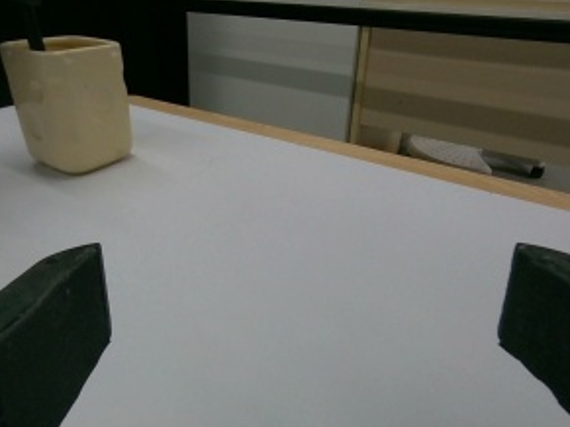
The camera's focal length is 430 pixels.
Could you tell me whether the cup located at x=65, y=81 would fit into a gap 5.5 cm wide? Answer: No.
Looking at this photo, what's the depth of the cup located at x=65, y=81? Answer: Maybe 35.1 cm.
